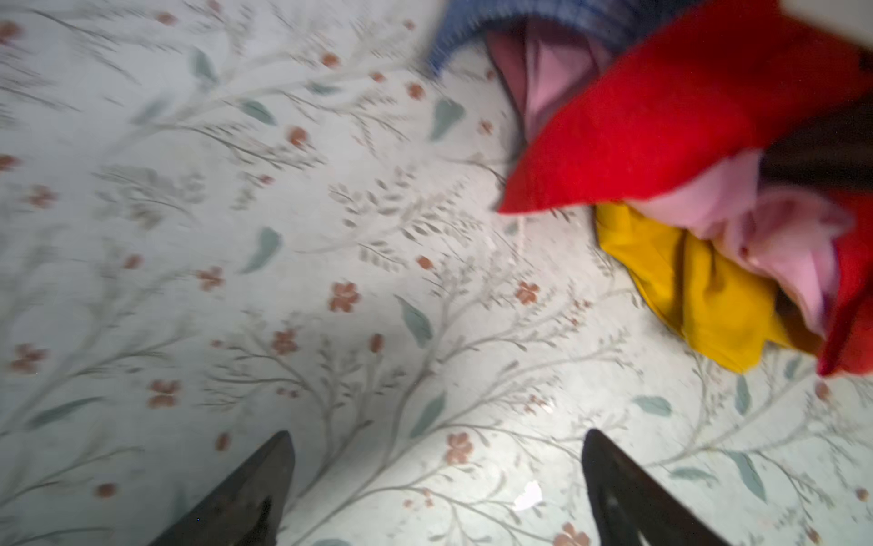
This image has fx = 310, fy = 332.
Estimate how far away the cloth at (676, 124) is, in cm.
14.2
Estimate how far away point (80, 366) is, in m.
0.145
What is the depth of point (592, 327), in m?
0.182
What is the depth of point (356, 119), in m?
0.187
